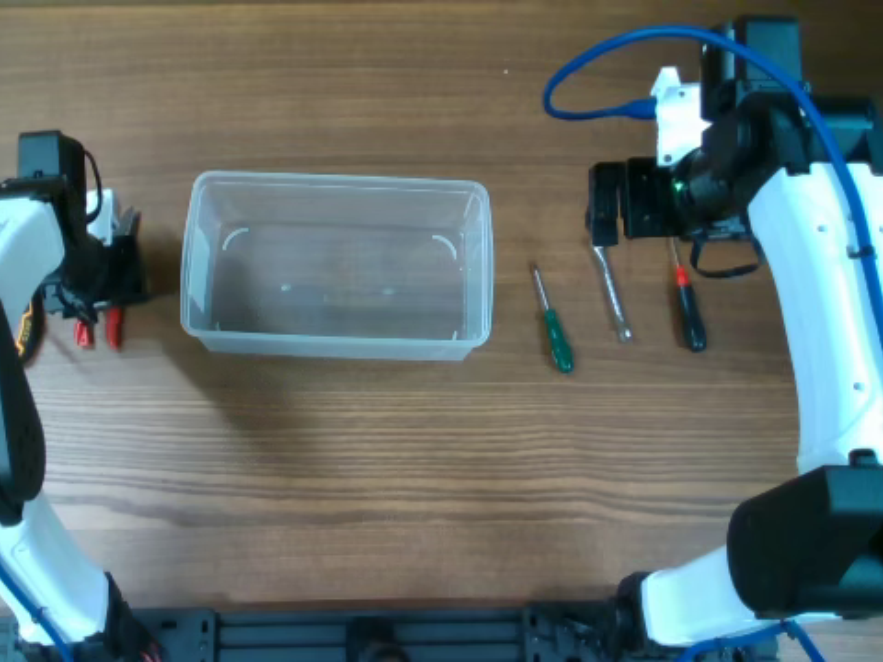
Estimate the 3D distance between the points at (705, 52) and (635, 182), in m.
0.113
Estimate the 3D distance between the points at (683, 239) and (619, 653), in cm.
35.9
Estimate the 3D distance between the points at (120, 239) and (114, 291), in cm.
5.4
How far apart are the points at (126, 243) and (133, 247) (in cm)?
0.9
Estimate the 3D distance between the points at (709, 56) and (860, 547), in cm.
34.9
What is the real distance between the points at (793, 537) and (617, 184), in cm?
34.7
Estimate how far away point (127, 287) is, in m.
0.840
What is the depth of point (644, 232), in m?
0.675
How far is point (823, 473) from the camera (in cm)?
41.1
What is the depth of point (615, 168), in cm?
69.8
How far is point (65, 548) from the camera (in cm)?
63.0
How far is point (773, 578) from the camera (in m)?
0.456
